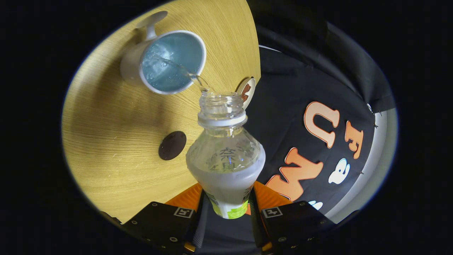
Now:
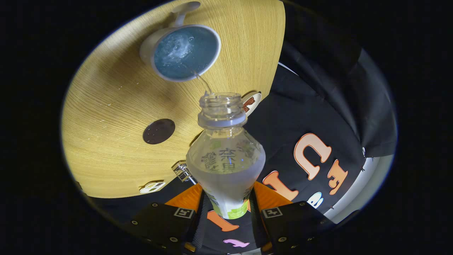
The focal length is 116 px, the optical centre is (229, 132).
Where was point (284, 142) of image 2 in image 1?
[292, 117]
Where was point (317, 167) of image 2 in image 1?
[332, 133]
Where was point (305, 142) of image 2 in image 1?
[312, 111]
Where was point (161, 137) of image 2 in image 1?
[176, 150]
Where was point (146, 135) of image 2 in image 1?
[162, 153]
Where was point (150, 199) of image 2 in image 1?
hidden
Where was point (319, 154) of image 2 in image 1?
[329, 119]
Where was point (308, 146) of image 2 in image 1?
[315, 114]
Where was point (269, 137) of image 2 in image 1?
[277, 118]
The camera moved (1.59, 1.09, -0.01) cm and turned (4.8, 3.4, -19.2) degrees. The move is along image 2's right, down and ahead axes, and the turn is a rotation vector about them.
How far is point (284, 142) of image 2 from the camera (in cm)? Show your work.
In image 1: (292, 117)
Lens distortion: too large to triangulate
Estimated depth ≈ 67.0 cm
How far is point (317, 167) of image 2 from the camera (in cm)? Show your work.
In image 1: (332, 133)
Lens distortion: too large to triangulate
Estimated depth ≈ 59.2 cm
